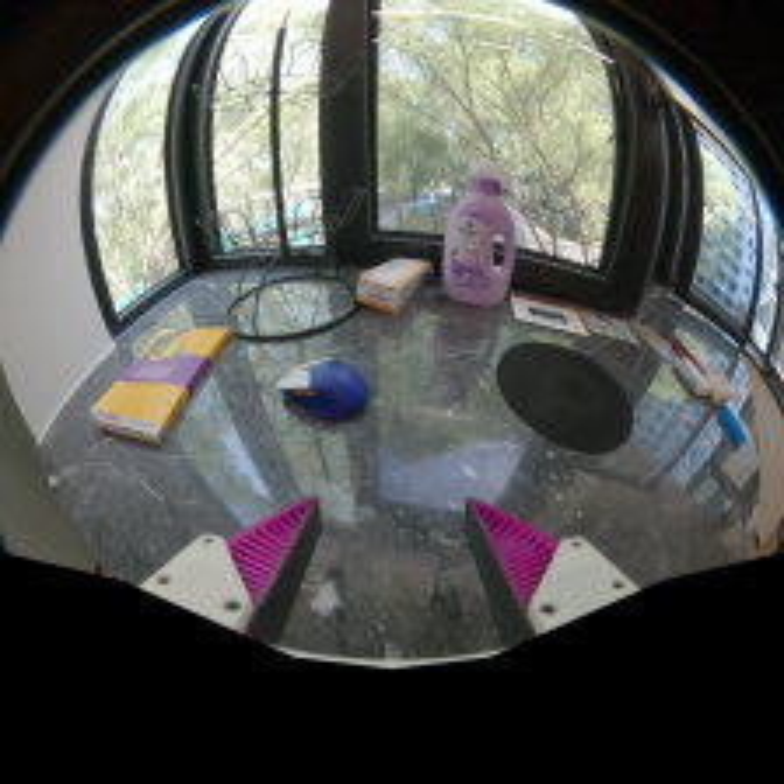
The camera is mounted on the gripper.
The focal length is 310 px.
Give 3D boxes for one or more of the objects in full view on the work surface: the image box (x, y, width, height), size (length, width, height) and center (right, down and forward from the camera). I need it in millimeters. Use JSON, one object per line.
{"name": "blue computer mouse", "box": [280, 357, 88, 63], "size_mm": [94, 50, 38], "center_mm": [-74, -1, 332]}

